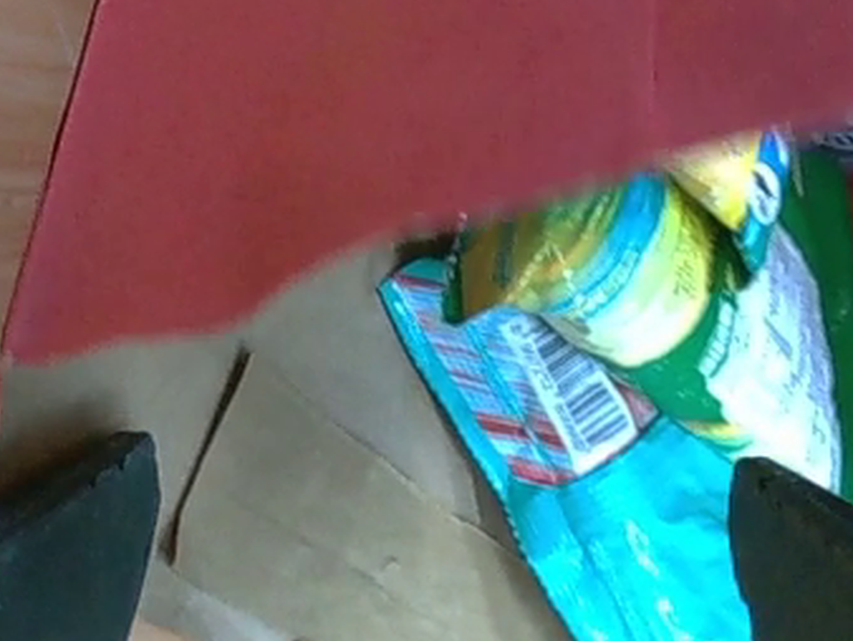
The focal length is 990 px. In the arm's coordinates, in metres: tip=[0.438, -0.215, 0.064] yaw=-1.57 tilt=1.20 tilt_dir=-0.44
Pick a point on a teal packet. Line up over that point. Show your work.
Teal packet: at (629, 538)
Going straight down, the gripper lands at: (245, 460)
Error right in the image: about 0.080 m
Error up in the image: about -0.014 m
Image right, in the arm's axes = (cos(yaw), sin(yaw)) = (cos(-1.57), sin(-1.57)) = (0.001, -1.000)
Image up, in the arm's axes = (-sin(yaw), cos(yaw)) = (1.000, 0.001)
Move = error right * image right + error up * image up = 0.080 * (0.001, -1.000) + (-0.014) * (1.000, 0.001) = (-0.014, -0.080) m
New position = tip + move = (0.438, -0.215) + (-0.014, -0.080) = (0.424, -0.295) m
Length of the move = sqrt((-0.014)^2 + (-0.080)^2) = 0.081 m
Already lined up (within 0.02 m)? 0.081 >= 0.02, so no
